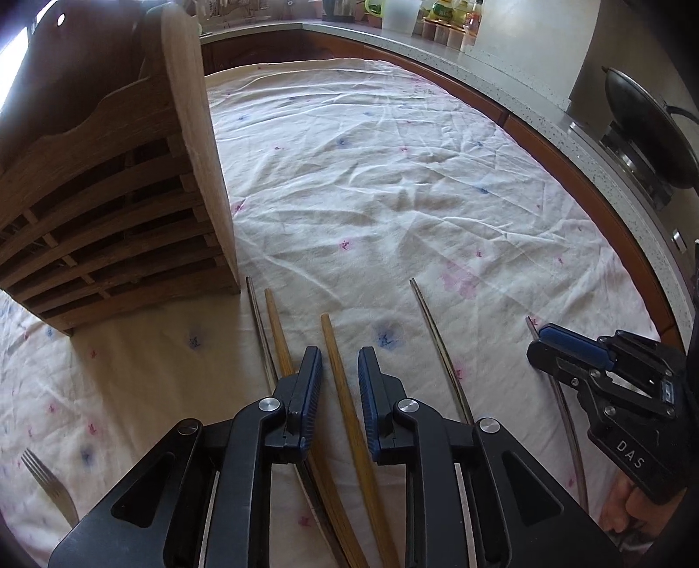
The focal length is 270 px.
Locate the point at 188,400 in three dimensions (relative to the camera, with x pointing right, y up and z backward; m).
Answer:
(-0.072, -0.055, -0.109)

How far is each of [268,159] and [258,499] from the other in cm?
22.3

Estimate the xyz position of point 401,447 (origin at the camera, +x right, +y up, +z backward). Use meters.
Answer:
(0.019, -0.046, -0.066)

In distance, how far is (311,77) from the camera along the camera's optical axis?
0.308 metres

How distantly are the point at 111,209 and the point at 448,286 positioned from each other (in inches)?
6.81

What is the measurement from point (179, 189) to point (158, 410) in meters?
0.105

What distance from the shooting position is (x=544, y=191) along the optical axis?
0.223 metres

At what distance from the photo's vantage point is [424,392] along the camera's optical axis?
0.121 meters

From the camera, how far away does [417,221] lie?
17.7 cm

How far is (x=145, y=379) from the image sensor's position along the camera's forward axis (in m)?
0.110

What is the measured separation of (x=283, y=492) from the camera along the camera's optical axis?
93 millimetres

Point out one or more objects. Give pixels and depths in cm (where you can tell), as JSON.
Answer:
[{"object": "wok", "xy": [646, 123]}, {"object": "white cloth", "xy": [393, 183], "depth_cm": 19.6}, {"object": "fork", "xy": [47, 485]}, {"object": "wooden chopstick", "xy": [328, 327], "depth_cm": 13.5}]

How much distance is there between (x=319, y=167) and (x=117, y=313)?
0.180m

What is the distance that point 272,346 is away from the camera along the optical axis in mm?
128

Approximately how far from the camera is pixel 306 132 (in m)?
0.229

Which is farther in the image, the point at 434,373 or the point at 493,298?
the point at 493,298

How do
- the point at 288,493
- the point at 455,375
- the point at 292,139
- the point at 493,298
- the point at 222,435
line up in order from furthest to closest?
the point at 292,139
the point at 493,298
the point at 455,375
the point at 288,493
the point at 222,435

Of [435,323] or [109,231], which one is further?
[435,323]
